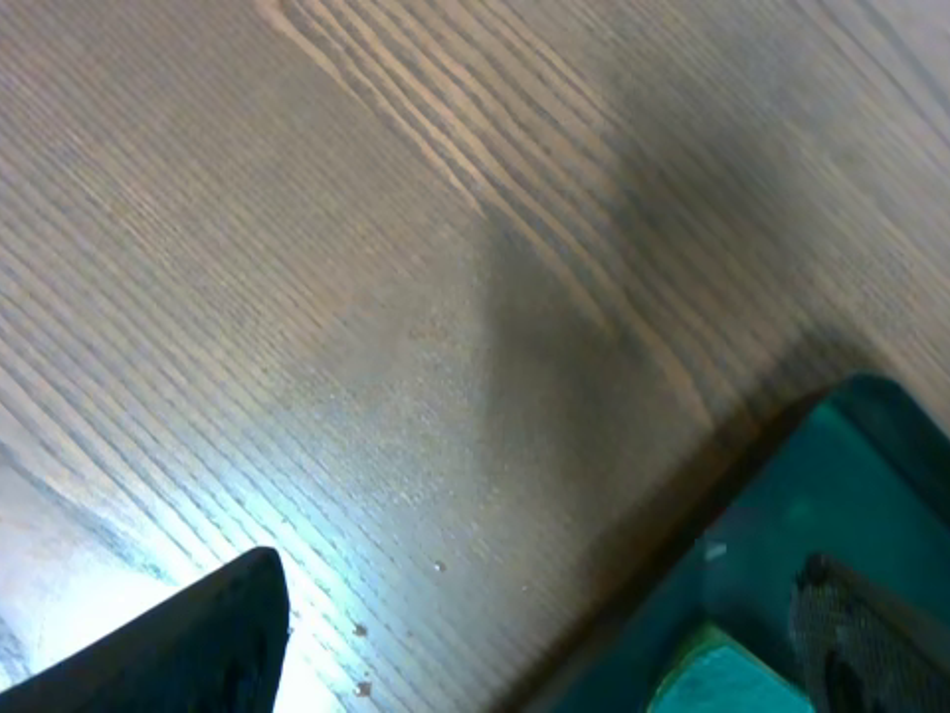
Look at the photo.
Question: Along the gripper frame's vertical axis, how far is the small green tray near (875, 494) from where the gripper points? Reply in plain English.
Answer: It's 4.3 inches down.

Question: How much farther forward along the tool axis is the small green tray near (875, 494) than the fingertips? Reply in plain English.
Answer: About 6.3 inches.

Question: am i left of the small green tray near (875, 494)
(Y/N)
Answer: Y

